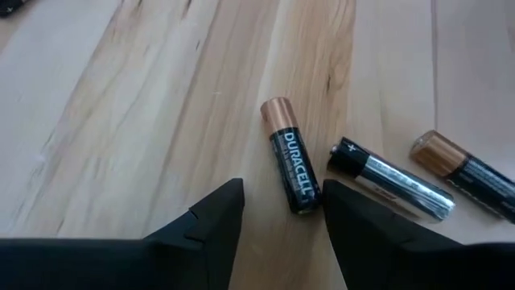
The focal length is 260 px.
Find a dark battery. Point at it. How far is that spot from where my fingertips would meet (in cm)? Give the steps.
Where the fingertips would meet: pixel (284, 193), depth ≈ 11.0 cm
Dark battery: pixel (294, 163), depth ≈ 10.7 cm
Ahead = object depth - fingertip depth = 10.7 - 11.0 = -0.3 cm
Right of the fingertips ≈ 0.4 cm
Down from the fingertips ≈ -1.3 cm
Straight-line distance = sqrt(ahead^2 + right^2 + down^2) = sqrt((-0.3)^2 + 0.4^2 + (-1.3)^2) = 1.4 cm
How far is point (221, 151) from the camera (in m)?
0.119
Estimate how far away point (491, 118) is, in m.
0.131
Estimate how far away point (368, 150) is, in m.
0.112
